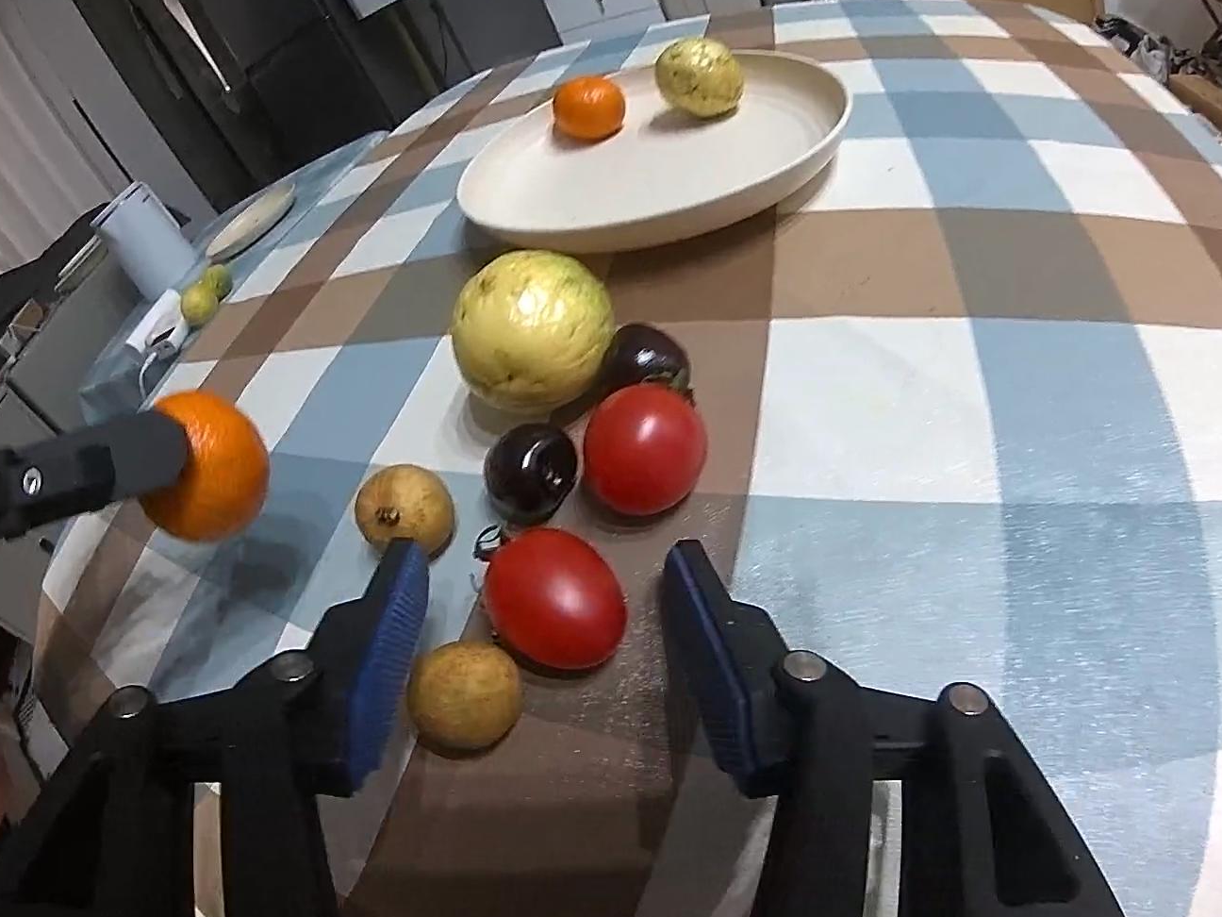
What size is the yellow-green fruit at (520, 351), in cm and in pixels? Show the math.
Physical size ≈ 4.7 cm
Edges: (498, 406), (560, 254)
Size in the image = √((560 − 498)² + (406 − 254)²) = 164 px
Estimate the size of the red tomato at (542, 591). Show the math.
Physical size ≈ 3.3 cm
Edges: (491, 560), (620, 638)
Size in the image = √((620 − 491)² + (638 − 560)²) = 151 px
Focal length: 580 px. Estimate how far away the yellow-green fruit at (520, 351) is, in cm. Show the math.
Depth = focal length × physical size ÷ size in the image = 580 × 4.7 ÷ 164 = 16.6 cm
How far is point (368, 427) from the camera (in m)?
0.22
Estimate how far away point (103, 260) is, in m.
1.01
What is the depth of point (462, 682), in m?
0.11
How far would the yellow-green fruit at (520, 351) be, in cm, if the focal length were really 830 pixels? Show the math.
Depth = focal length × physical size ÷ size in the image = 830 × 4.7 ÷ 164 = 23.8 cm
